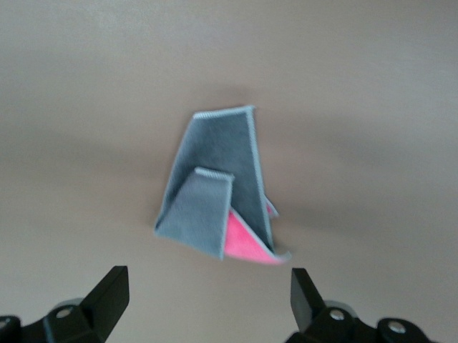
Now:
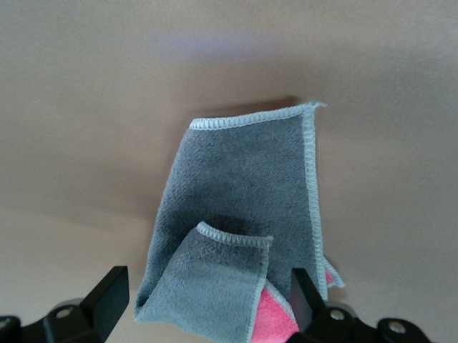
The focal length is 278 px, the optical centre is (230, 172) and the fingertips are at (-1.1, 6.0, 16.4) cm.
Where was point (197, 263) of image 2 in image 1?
[195, 190]
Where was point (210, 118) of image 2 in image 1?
[203, 112]
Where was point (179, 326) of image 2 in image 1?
[181, 236]
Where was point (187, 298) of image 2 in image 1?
[188, 213]
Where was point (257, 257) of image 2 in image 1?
[226, 186]
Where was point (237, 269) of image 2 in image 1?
[215, 193]
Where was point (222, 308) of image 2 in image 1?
[207, 220]
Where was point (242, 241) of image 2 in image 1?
[218, 176]
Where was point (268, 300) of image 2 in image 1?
[233, 219]
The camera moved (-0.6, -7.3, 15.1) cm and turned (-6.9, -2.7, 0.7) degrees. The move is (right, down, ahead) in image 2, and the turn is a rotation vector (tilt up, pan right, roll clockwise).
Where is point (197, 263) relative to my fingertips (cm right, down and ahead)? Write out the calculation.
In image 1: (195, 190)
Lens distortion: small
Corrected for the turn = (195, 190) rotated by (6.9, 2.7, -0.7) degrees = (208, 157)
Shift in y = 157 − 263 = -106 px
Pixels from centre = 157 − 172 = -15 px
Depth = (focal length × move down − pixels from centre × move ahead) / shift = (278 × (-7.3) − (-15) × 15.1) / (-106) = (-2029.4 − (-226.5)) / (-106) = -1802.9 / (-106) = 17.0 cm
Right of the camera = (x − centre x) × depth / focal length = (197 − 230) × 17.0 / 278 = -2.0 cm
Down from the camera = (y − centre y) × depth / focal length = (263 − 172) × 17.0 / 278 = 5.6 cm
From the fingertips = (right, down, depth) − fingertips = (-2.0, 5.6, 17.0) − (-1.1, 6.0, 16.4) = (-0.9, -0.4, 0.6) cm
Between the fingers? maybe
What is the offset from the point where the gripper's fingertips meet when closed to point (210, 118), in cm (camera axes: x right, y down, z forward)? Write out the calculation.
In image 1: (203, 112)
Lens distortion: small
Corrected for the turn = (203, 112) rotated by (6.9, 2.7, -0.7) degrees = (215, 76)
Shift in y = 76 − 118 = -42 px
Pixels from centre = 76 − 172 = -96 px
Depth = (focal length × move down − pixels from centre × move ahead) / shift = (278 × (-7.3) − (-96) × 15.1) / (-42) = (-2029.4 − (-1449.6)) / (-42) = -579.8 / (-42) = 13.8 cm
Right of the camera = (x − centre x) × depth / focal length = (210 − 230) × 13.8 / 278 = -1.0 cm
Down from the camera = (y − centre y) × depth / focal length = (118 − 172) × 13.8 / 278 = -2.7 cm
From the fingertips = (right, down, depth) − fingertips = (-1.0, -2.7, 13.8) − (-1.1, 6.0, 16.4) = (0.1, -8.7, -2.6) cm
Between the fingers? no
